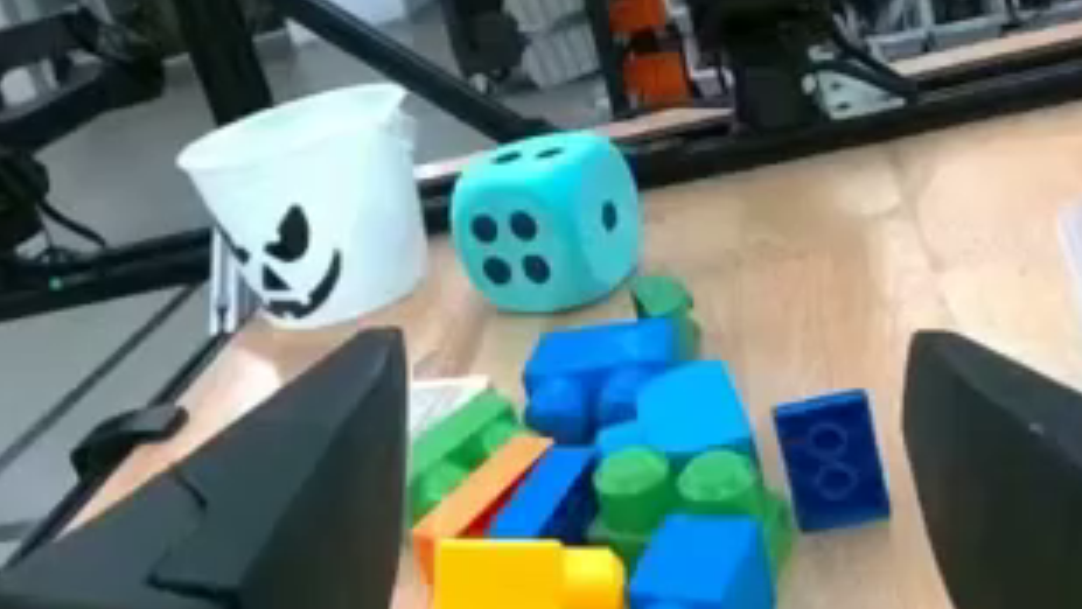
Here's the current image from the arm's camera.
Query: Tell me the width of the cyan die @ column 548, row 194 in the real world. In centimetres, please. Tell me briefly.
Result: Somewhere near 10.7 centimetres.
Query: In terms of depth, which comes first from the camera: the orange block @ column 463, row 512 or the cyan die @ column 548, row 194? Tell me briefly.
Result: That's the orange block.
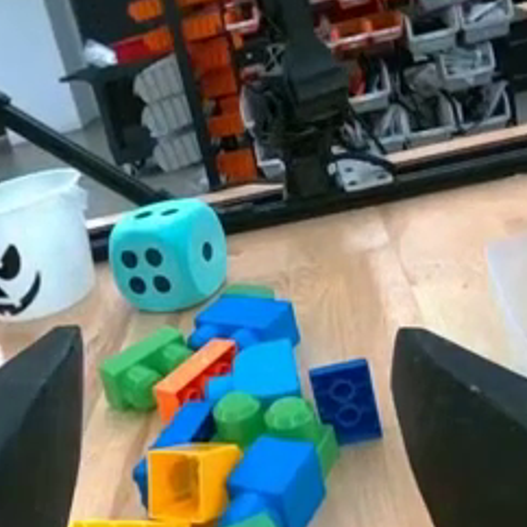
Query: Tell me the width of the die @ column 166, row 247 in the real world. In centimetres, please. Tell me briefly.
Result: Somewhere near 10.4 centimetres.
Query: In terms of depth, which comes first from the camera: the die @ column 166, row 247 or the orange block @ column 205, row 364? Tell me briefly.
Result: That's the orange block.
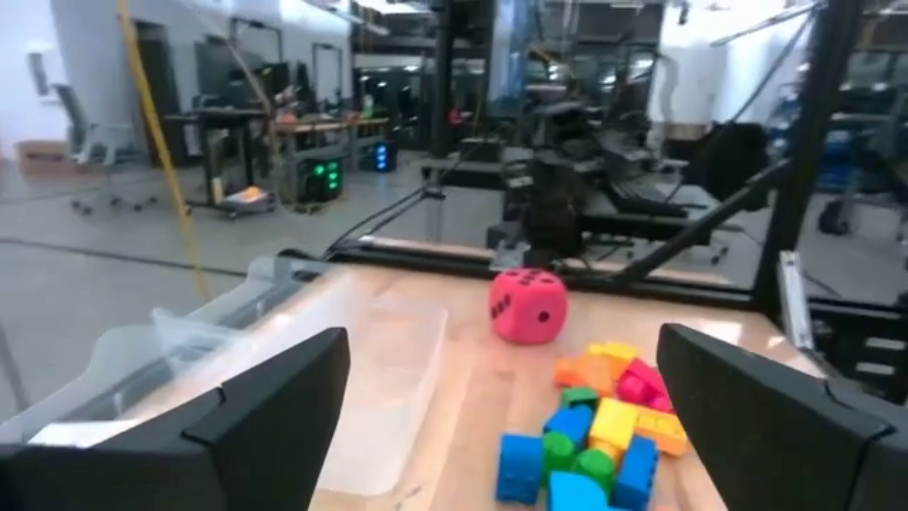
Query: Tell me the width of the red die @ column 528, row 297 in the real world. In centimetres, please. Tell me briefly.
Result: Somewhere near 9.9 centimetres.
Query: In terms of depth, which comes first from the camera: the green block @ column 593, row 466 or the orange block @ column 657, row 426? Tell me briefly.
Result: That's the green block.
